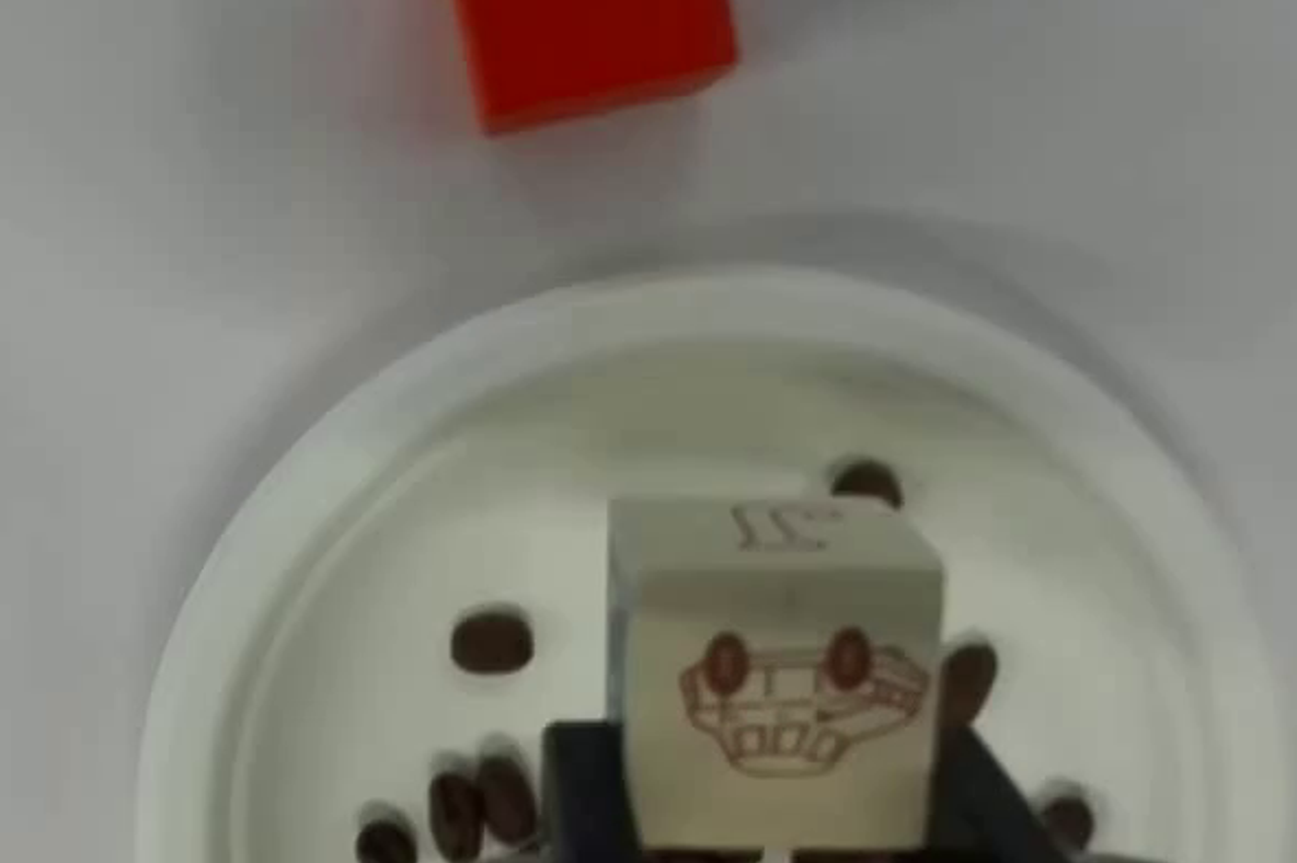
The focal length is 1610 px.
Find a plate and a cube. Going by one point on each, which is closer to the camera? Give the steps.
Plate: at (193, 761), depth ≈ 21.3 cm
Cube: at (785, 693), depth ≈ 15.3 cm
Comparison: 15.3 < 21.3
Closer: cube
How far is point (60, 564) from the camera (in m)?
0.216
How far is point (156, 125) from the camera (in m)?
0.202
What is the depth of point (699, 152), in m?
0.201
